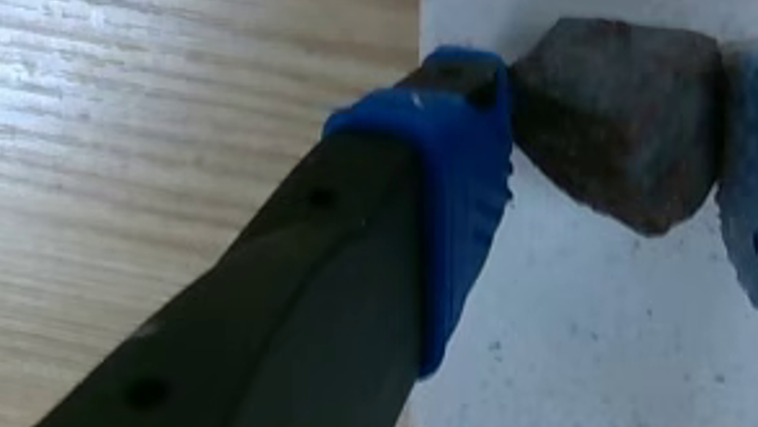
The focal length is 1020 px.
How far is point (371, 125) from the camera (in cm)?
11.6
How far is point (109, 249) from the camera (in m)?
0.163
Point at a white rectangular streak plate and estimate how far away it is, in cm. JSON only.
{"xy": [598, 394], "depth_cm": 14.2}
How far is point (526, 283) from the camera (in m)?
0.135
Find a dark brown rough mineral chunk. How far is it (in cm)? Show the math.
Location: (627, 117)
Edge pixels: (513, 116), (719, 137)
Span in the image = √((719 - 513)² + (137 - 116)²) = 207 px
True span ≈ 2.8 cm
Distance from the camera = focal length · true span / span in the image = 1020 · 2.8 / 207 = 13.8 cm
